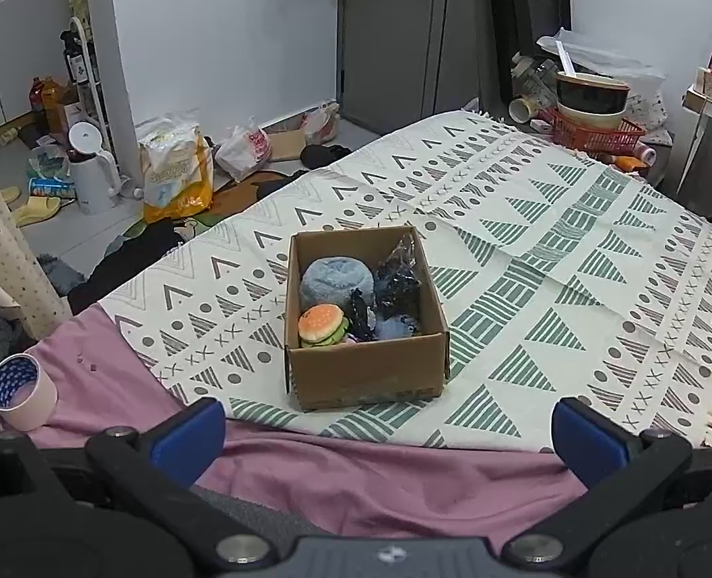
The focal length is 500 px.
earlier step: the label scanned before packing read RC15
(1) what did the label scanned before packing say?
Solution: it read RC15
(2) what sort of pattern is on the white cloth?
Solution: it has green and dark geometric shapes like striped triangles, dots and little crosses.
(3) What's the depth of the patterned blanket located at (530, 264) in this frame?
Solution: The patterned blanket located at (530, 264) sits about 67.3 centimetres away.
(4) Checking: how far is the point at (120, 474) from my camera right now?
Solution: Somewhere near 7.7 centimetres.
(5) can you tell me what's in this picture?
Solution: an open cardboard box with soft-looking items inside sits on a patterned cloth in a cluttered room, with a gripper's dark arms and blue pads along the bottom edge.
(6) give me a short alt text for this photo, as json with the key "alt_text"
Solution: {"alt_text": "open cardboard box holding a toy burger and fluffy items on a patterned cloth, seen from a gripper camera"}
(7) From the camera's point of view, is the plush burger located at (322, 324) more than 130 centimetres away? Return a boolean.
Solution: False
